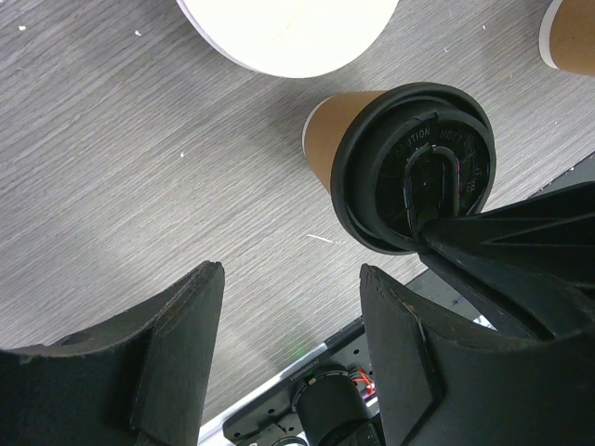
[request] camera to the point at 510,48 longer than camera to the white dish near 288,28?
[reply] Yes.
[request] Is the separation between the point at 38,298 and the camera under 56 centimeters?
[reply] Yes.
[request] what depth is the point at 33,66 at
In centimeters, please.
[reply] 19.6 centimeters.
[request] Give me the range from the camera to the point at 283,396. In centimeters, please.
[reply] 35.4 centimeters.
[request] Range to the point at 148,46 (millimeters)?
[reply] 209 millimeters.
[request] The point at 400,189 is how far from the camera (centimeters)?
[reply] 17.2 centimeters.
